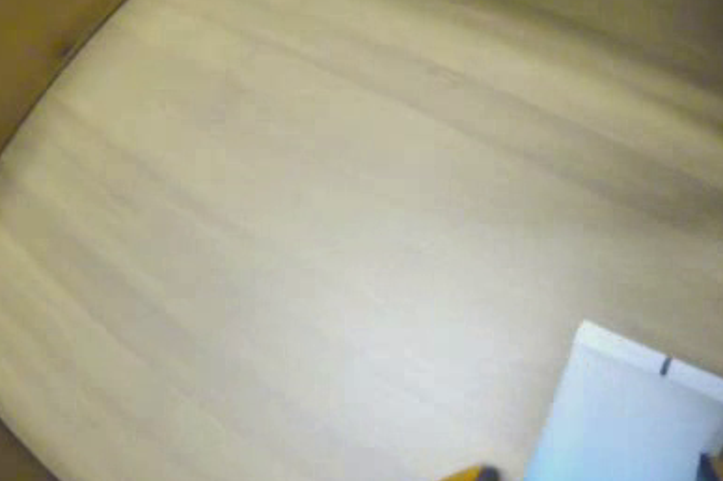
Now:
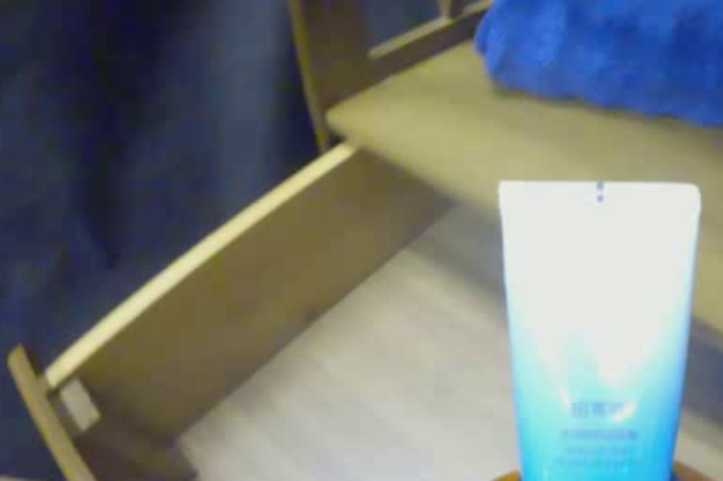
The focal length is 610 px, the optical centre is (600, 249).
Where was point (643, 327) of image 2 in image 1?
moved
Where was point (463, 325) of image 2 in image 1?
[261, 4]
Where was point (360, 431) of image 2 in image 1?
[117, 193]
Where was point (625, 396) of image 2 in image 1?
moved
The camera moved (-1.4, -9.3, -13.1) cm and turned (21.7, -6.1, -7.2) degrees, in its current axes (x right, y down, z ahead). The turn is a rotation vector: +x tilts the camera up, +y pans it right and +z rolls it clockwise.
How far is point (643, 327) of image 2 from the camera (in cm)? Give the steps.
In image 1: it moved, so can't triangulate
Depth by eye ≈ 10.7 cm
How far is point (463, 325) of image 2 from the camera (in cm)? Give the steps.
In image 1: (261, 4)
Lens distortion: too large to triangulate
Depth by eye ≈ 36.0 cm
